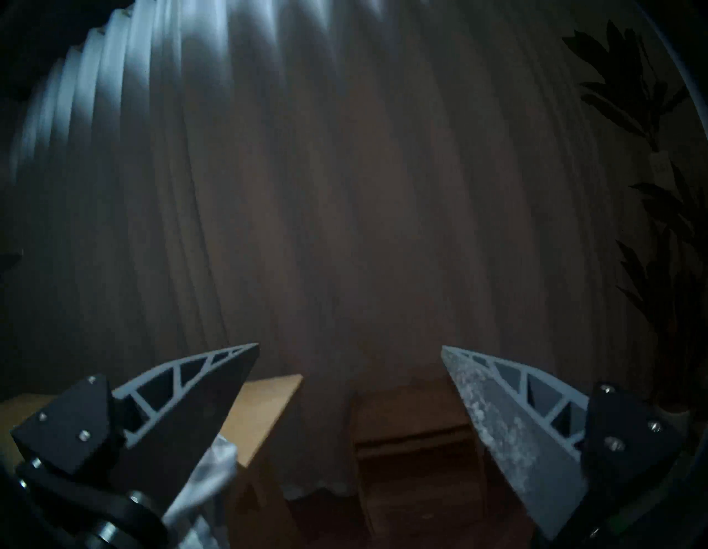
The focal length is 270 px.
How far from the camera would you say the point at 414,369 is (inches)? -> 41.0 inches
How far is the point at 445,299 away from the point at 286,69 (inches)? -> 43.7 inches
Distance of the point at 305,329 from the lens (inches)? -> 40.4 inches
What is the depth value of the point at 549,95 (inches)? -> 34.1 inches
